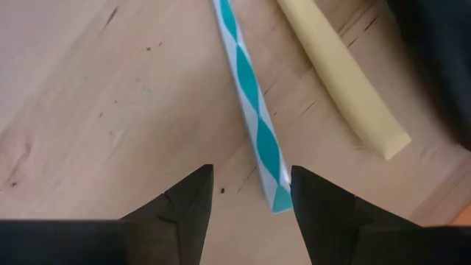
To bring the teal-patterned stick at pixel (270, 161) into the middle of the view after focusing on the yellow handle at pixel (365, 112), should I tell the operator to pan left or right?
left
Would the left-right distance between the yellow handle at pixel (365, 112) and the teal-patterned stick at pixel (270, 161) start shrinking if the yellow handle at pixel (365, 112) rolled toward the right of the picture?
no
